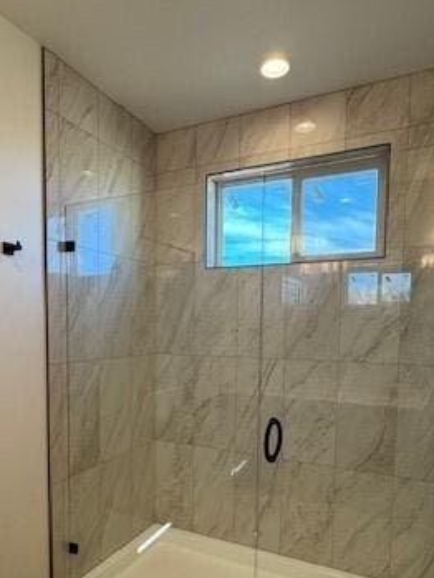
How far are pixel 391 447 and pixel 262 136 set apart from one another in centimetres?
189

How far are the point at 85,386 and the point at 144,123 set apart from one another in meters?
1.69

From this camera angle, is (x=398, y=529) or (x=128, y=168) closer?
(x=398, y=529)

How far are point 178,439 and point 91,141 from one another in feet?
6.07

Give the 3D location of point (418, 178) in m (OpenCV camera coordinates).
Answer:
(0.99, -0.52, 2.36)

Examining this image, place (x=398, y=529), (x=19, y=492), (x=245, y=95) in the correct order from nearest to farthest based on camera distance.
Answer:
(x=19, y=492) → (x=398, y=529) → (x=245, y=95)

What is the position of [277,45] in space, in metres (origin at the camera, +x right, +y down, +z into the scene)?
(0.26, -1.05, 2.17)

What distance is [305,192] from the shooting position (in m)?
2.69

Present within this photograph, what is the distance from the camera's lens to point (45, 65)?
2110 millimetres

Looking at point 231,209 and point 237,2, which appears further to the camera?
point 231,209

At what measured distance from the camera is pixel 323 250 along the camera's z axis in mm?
2552

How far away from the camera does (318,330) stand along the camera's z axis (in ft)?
8.06

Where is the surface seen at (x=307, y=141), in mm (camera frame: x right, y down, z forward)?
(485, -779, 2619)

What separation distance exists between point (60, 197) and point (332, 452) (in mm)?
1955

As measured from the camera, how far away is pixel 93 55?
220 centimetres

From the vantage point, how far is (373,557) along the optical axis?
87.1 inches

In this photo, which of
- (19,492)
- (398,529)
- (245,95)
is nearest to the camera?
(19,492)

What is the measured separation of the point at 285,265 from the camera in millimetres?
2577

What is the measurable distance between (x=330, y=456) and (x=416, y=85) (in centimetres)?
195

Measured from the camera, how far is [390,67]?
2.36 meters

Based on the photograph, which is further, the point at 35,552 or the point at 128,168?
the point at 128,168

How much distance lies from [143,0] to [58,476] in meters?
2.07

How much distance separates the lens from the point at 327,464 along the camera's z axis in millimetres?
2357
